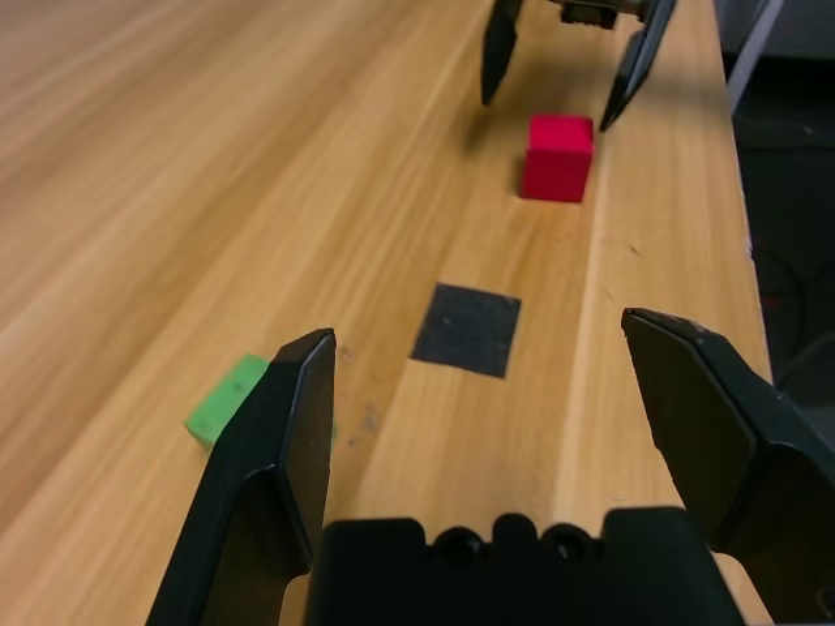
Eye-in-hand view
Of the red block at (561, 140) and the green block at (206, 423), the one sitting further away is the red block.
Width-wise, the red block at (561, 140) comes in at 40 mm.
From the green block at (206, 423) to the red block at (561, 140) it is 266 mm.
